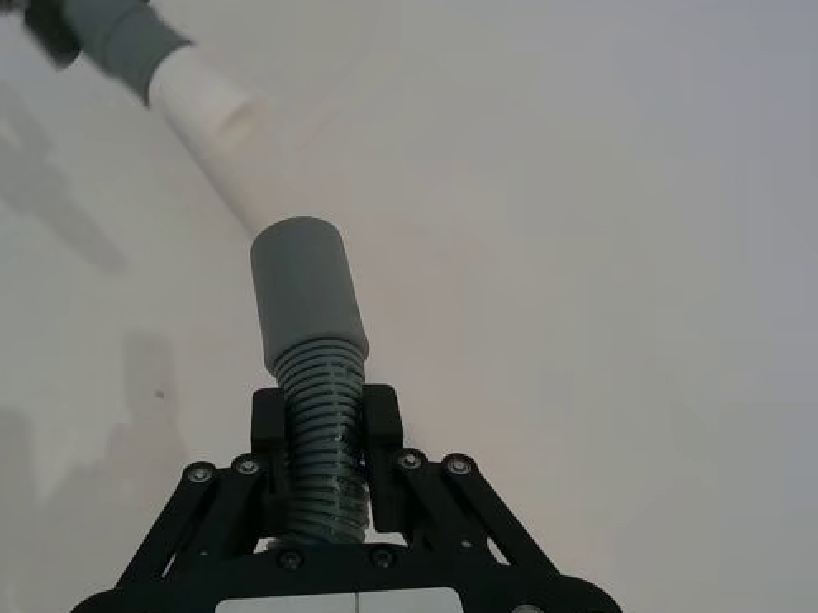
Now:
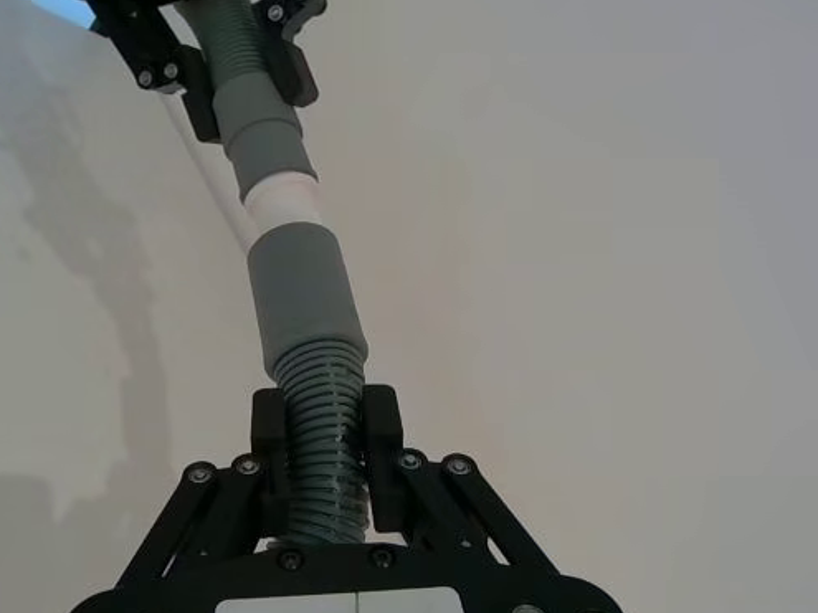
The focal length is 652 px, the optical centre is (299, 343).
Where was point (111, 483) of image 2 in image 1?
out of view
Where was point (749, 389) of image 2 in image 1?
[641, 66]
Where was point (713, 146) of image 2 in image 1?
out of view
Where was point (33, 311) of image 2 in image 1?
out of view
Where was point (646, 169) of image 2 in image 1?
out of view
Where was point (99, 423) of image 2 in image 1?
out of view
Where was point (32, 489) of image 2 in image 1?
out of view
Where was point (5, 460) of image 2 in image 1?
out of view
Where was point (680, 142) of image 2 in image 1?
out of view
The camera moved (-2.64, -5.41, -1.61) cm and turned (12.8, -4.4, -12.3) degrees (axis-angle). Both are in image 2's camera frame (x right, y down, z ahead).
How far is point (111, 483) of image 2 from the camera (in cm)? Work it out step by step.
Same point in image 1: out of view, so can't triangulate
Estimated depth ≈ 32.0 cm
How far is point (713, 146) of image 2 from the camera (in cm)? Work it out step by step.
Same point in image 1: out of view, so can't triangulate
Estimated depth ≈ 41.7 cm
